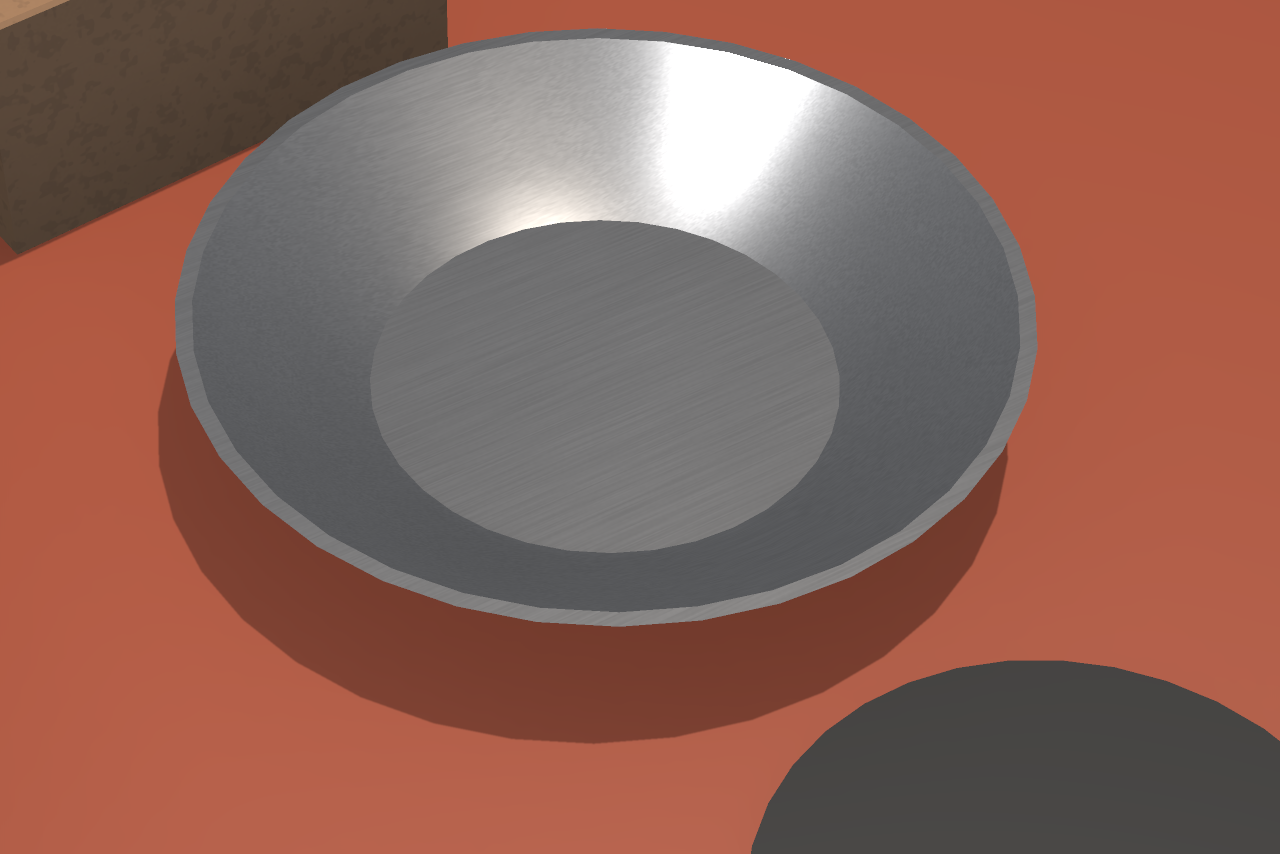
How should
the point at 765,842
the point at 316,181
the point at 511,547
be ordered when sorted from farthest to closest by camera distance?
the point at 316,181 > the point at 511,547 > the point at 765,842

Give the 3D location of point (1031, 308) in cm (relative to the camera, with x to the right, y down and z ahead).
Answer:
(6.9, -2.1, 54.1)

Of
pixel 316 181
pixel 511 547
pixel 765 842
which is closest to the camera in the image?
pixel 765 842

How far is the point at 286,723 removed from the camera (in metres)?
0.503

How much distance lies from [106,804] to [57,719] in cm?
2.0

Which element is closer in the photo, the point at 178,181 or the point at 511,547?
the point at 511,547

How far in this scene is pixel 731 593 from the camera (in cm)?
49.6

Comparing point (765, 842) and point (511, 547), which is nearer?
point (765, 842)

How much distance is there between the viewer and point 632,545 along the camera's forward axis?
0.527 m

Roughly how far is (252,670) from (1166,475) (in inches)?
6.48

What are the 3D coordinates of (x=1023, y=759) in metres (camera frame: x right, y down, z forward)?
(0.062, 0.054, 0.496)

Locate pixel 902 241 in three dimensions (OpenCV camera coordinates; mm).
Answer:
(48, -34, 566)

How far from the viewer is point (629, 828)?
1.607 feet

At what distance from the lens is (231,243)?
55.1 cm

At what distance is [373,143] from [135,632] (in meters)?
0.112

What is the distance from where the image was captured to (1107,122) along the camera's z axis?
0.614m

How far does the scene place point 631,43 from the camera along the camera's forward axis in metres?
0.591

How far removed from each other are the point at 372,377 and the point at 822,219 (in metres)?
0.090

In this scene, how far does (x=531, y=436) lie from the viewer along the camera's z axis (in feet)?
1.785

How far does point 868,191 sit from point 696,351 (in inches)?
1.81

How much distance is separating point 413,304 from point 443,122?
0.127 feet

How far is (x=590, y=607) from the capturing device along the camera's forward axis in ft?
1.616

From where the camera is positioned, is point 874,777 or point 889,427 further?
point 889,427
